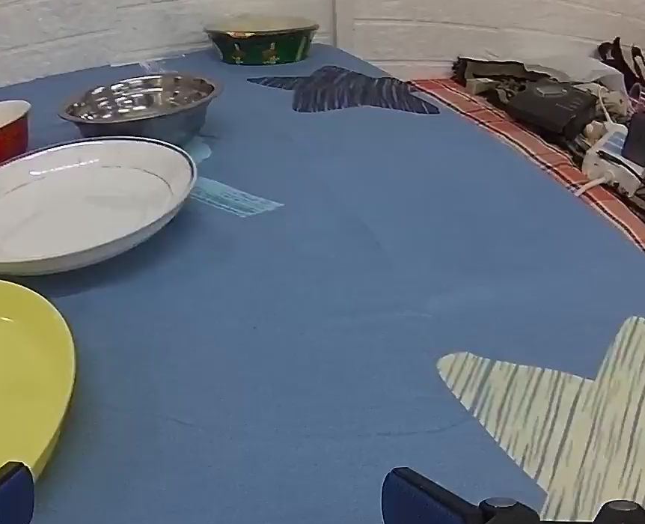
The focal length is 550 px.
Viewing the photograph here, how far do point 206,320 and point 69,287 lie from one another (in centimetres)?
8.8

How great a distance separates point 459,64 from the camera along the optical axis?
3.324 feet

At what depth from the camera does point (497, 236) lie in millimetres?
362

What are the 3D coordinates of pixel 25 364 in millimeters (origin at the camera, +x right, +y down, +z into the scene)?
(-142, 48, 238)

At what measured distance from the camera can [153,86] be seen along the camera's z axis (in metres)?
0.499

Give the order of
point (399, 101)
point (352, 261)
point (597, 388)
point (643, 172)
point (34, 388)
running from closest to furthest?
1. point (34, 388)
2. point (597, 388)
3. point (352, 261)
4. point (399, 101)
5. point (643, 172)

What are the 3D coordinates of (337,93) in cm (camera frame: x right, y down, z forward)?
(2.2, -19.2, 62.2)

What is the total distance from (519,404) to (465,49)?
3.037ft

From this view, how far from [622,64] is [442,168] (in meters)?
0.925

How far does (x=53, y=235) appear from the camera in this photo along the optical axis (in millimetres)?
339

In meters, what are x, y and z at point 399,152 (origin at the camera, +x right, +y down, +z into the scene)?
(0.068, -0.094, 0.471)

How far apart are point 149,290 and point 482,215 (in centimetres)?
23.0

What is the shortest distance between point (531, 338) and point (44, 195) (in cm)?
34.4

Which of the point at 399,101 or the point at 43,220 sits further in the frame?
the point at 399,101

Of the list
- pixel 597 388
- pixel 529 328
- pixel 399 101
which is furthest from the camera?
pixel 399 101

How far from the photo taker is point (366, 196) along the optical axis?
39.6cm

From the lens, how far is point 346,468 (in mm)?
205

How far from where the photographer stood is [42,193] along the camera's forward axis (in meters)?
0.381

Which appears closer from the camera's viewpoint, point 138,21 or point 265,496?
point 265,496

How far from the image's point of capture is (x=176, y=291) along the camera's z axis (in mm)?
296

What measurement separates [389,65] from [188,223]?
73.6 cm

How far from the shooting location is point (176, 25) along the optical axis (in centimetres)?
81.9

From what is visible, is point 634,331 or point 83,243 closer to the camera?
point 634,331
